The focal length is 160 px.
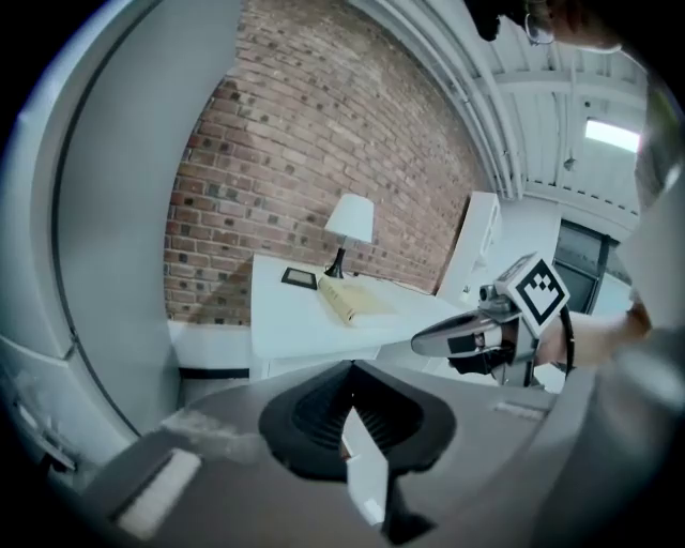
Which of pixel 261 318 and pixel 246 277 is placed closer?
pixel 261 318

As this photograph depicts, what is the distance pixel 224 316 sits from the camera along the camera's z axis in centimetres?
67.3

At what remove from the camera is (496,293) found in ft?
0.55

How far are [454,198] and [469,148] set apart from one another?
25.94 inches

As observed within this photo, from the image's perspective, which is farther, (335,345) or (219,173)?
(219,173)

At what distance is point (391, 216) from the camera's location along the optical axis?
0.98 meters

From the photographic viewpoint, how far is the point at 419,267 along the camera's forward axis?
1.33 meters

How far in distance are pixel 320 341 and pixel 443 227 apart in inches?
60.43

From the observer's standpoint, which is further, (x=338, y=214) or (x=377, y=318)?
(x=338, y=214)

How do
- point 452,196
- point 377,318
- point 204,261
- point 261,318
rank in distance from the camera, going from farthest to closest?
point 452,196, point 204,261, point 377,318, point 261,318

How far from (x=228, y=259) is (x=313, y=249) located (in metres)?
0.40

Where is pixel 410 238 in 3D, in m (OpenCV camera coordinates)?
(0.484, -0.293, 1.147)

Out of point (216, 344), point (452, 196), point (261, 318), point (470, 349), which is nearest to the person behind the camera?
point (470, 349)

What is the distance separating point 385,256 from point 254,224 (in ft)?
2.67

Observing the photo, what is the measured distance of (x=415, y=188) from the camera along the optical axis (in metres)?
1.00

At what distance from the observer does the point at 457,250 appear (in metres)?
1.43

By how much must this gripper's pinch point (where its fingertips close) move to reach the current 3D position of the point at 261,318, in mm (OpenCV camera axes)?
(-160, 21, 158)

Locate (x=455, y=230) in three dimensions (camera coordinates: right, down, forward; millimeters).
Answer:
(1141, -487, 1466)

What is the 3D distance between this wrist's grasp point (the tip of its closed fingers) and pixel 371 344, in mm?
254

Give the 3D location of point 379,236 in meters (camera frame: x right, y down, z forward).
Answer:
(0.212, -0.261, 0.994)

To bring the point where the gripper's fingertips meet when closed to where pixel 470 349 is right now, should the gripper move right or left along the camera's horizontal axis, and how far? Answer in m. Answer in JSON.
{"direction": "right", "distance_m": 0.125}

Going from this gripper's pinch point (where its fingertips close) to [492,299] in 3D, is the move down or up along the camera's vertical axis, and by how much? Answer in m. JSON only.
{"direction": "up", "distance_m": 0.025}

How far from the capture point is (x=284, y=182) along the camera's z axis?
621 millimetres

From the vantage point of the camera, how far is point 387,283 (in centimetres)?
103.8

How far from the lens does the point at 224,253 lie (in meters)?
0.60

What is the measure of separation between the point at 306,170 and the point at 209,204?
17.34 inches

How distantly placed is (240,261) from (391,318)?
0.66 metres
